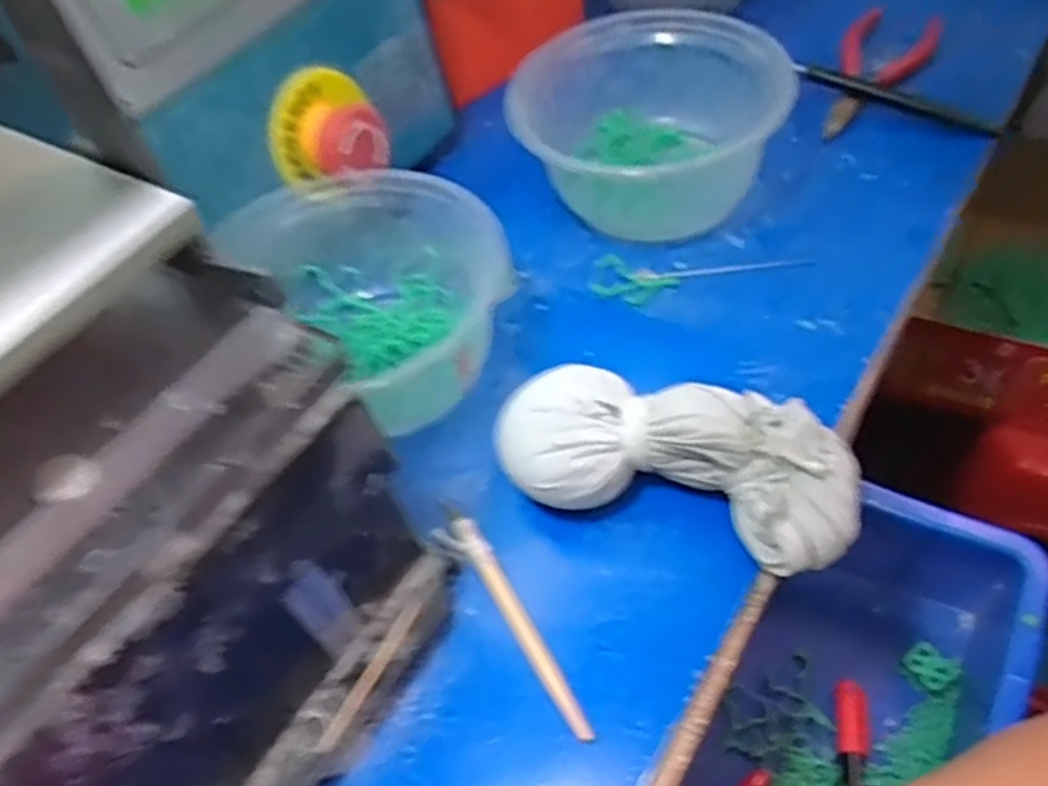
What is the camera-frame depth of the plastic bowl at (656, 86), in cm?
41.2
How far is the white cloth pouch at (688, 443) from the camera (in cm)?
31.3
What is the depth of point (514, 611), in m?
0.302
